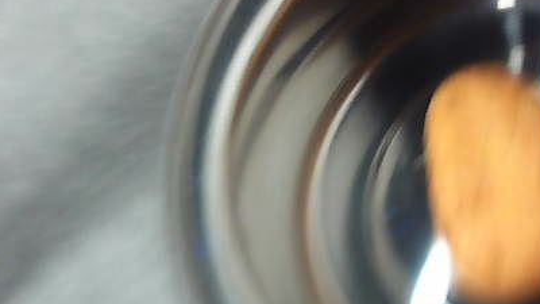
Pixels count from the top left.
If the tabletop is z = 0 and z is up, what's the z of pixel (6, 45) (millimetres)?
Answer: It's 0 mm up.
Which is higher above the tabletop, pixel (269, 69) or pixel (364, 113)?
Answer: Pixel (269, 69) is higher.
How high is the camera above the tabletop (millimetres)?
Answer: The camera is at 316 mm.
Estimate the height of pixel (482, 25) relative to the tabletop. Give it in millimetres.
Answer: Its height is 69 mm.
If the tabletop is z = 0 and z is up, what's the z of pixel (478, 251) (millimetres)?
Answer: Its height is 92 mm.
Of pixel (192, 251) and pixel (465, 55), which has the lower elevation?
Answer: Pixel (465, 55) is lower.
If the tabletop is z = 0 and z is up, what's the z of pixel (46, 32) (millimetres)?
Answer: Its height is 0 mm.
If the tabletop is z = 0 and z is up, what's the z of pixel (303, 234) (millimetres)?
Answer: Its height is 72 mm.
